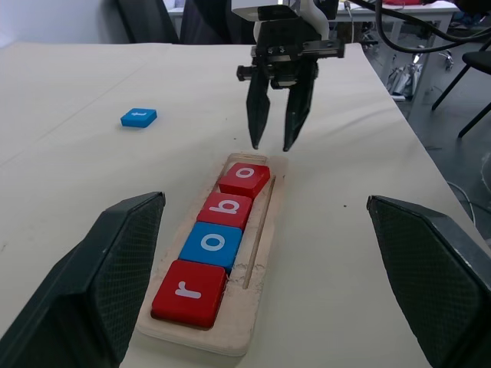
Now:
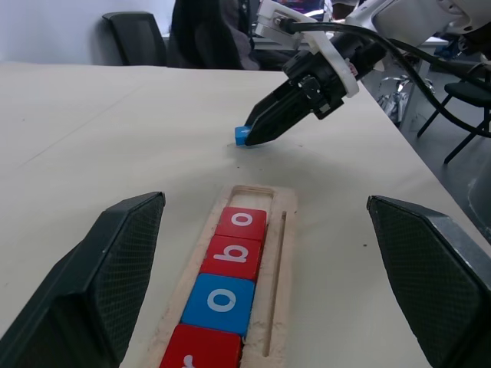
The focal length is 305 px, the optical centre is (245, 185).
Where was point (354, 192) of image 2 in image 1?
[343, 158]
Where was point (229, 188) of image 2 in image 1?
[225, 156]
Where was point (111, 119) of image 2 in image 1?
[119, 96]
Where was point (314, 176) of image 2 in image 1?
[307, 145]
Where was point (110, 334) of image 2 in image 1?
on the gripper
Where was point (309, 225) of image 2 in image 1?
[296, 188]
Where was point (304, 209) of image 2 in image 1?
[293, 174]
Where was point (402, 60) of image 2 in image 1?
moved
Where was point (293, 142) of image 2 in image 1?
hidden
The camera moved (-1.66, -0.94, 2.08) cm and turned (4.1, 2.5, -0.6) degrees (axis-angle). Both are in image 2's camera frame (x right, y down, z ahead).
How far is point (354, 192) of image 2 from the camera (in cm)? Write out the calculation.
Match in image 1: (343, 158)
Lens distortion: small
With the camera's turn undone = (343, 158) rotated by (-4.1, -2.5, 0.6) degrees = (328, 181)
Shift in x = 328 − 354 = -26 px
Pixels from centre = 328 − 245 = 83 px
Depth = (focal length × move right − pixels from centre × move ahead) ÷ shift = (305 × (-1.66) − 83 × 2.08) ÷ (-26) = (-506.3 − 172.64) ÷ (-26) = -678.94 ÷ (-26) = 26.1 cm
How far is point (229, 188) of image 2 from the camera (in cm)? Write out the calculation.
Match in image 1: (225, 156)
Lens distortion: small
With the camera's turn undone = (225, 156) rotated by (-4.1, -2.5, 0.6) degrees = (212, 178)
Shift in x = 212 − 229 = -17 px
Pixels from centre = 212 − 245 = -33 px
Depth = (focal length × move right − pixels from centre × move ahead) ÷ shift = (305 × (-1.66) − (-33) × 2.08) ÷ (-17) = (-506.3 − (-68.64)) ÷ (-17) = -437.66 ÷ (-17) = 25.7 cm
